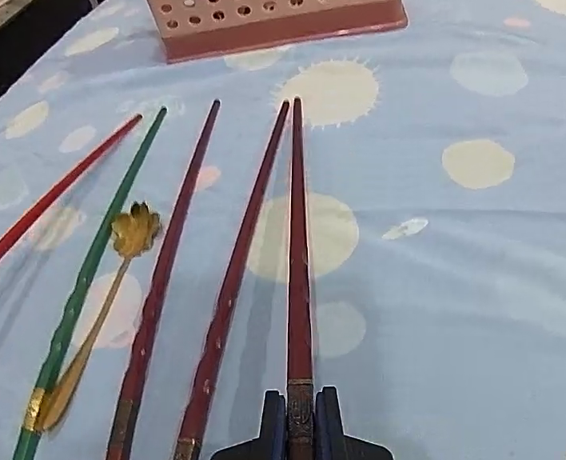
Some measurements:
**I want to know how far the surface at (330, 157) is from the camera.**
Measured from the camera, the surface at (330, 157) is 24.8 cm away.

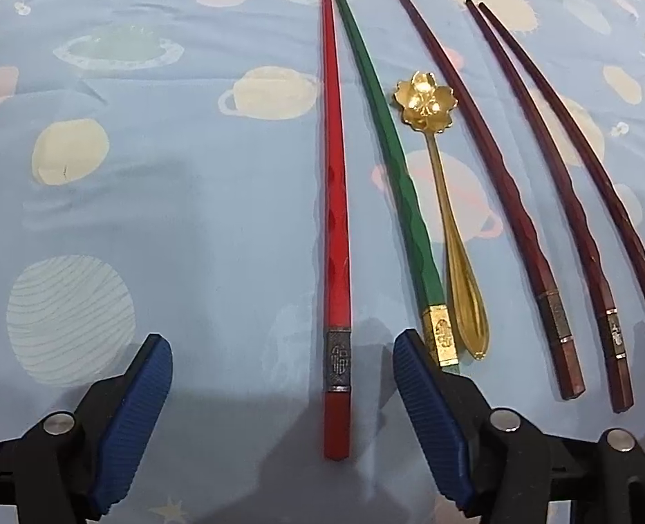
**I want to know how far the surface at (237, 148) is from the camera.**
Measured from the camera, the surface at (237, 148) is 15.5 cm away.

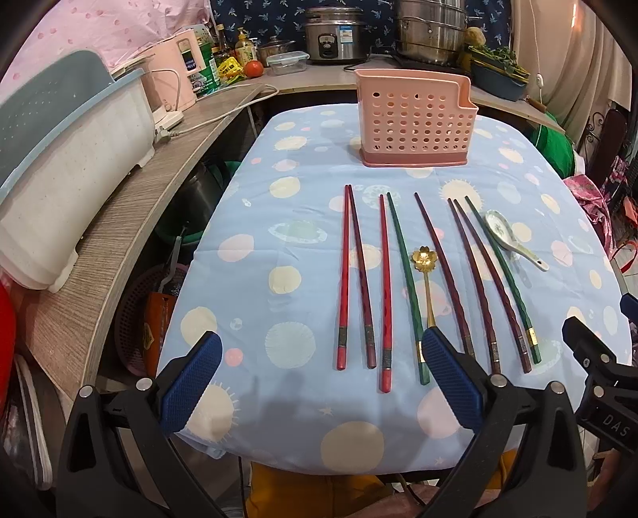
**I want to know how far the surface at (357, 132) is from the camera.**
Measured from the camera, the surface at (357, 132) is 43.0 cm away.

